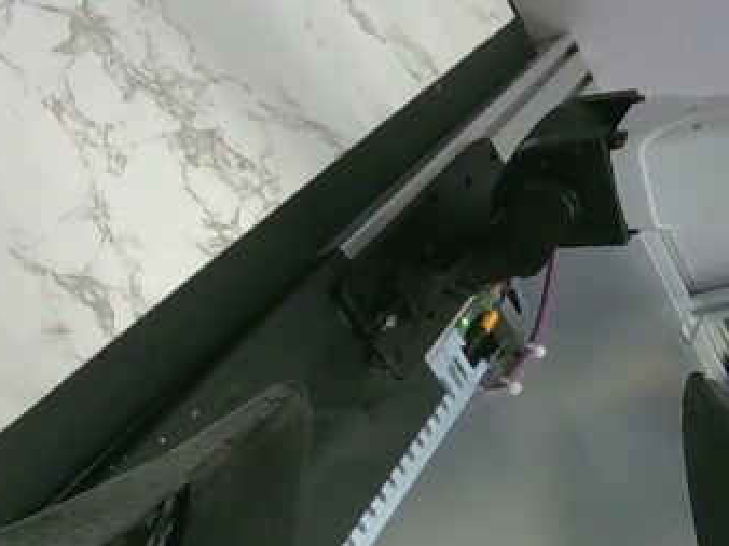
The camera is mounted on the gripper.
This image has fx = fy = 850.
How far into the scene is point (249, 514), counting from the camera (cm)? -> Around 11.8 centimetres
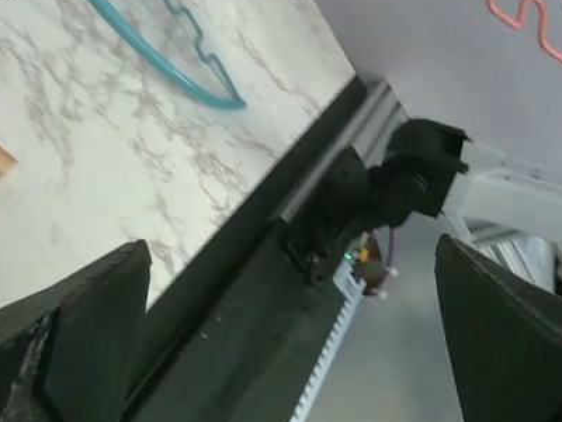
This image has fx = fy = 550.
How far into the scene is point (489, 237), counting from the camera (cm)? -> Around 88.6 centimetres
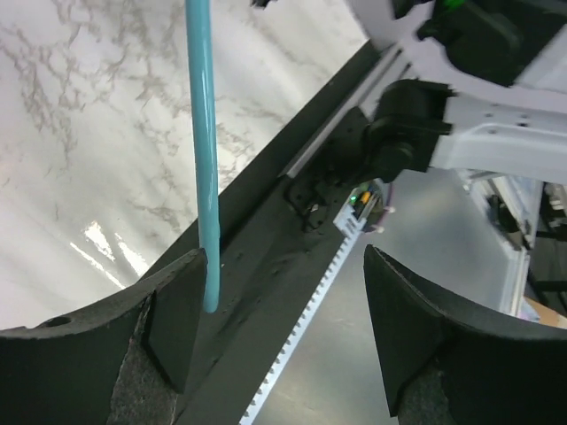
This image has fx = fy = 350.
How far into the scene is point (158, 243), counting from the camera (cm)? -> Around 29.8 centimetres
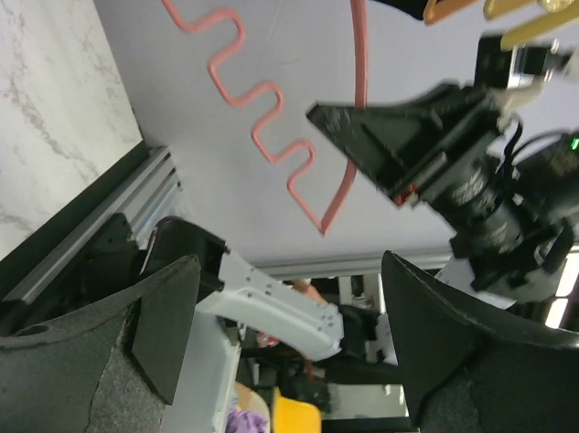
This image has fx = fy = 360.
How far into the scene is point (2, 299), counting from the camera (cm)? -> Around 30.5 centimetres
